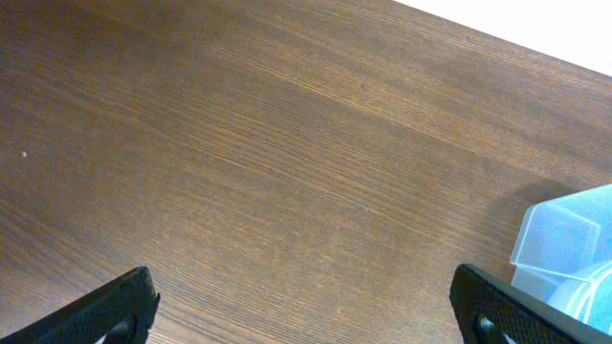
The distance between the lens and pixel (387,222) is 31.3 cm.
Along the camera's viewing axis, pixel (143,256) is 30.1 cm out.
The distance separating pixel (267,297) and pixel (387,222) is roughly 13.9 cm.
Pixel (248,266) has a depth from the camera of 30.2 cm.
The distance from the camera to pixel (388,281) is 30.1 cm.
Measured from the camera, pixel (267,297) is 29.6 cm away.
